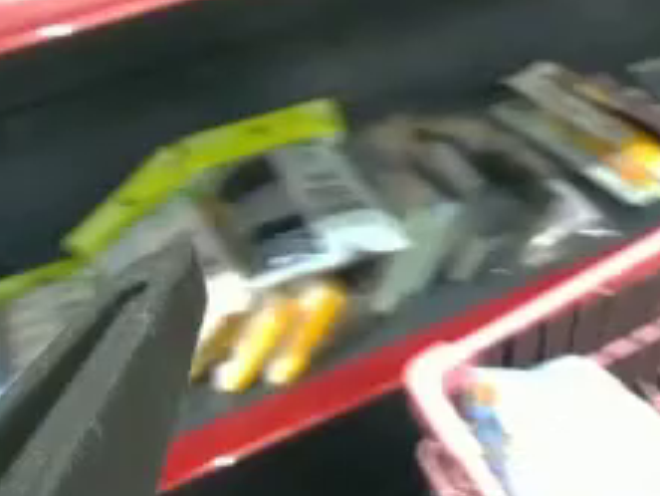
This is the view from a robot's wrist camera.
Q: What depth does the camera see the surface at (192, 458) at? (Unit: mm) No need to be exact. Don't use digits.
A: eight hundred eighty-three millimetres
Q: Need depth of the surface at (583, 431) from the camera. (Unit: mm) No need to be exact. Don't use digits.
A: five hundred sixty-three millimetres
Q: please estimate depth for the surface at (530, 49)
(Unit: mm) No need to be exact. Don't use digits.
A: one thousand one hundred seventy millimetres
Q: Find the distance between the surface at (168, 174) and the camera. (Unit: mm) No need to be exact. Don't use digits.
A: nine hundred eighty-eight millimetres
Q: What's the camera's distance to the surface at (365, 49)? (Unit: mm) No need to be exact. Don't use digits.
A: one thousand ninety-four millimetres
